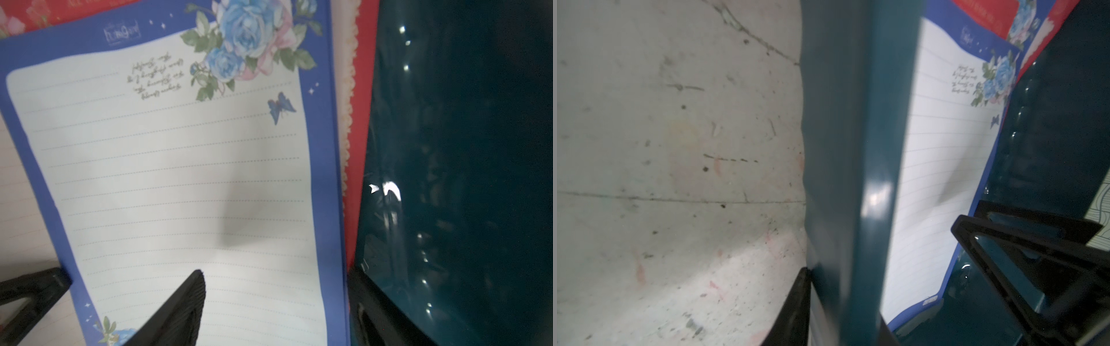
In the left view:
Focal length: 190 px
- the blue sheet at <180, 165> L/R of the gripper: left
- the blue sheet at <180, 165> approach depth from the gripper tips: 3 centimetres
